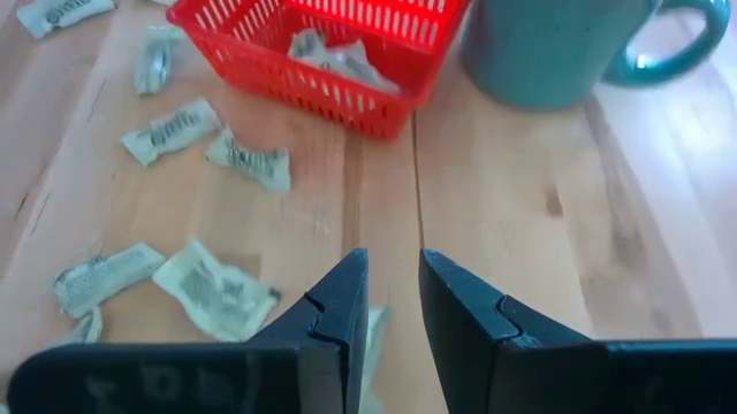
Operator: The packet located at x=177, y=130: how wide? Reply in plain English.
Robot: That'd be about 2.3 centimetres.
Operator: How far is the red bin from me, looking through this camera? Reply in plain English.
Robot: The depth is 21.2 centimetres.
Operator: How far is the teal mug from where the picture was taken? Reply in plain English.
Robot: Looks like 20.7 centimetres.
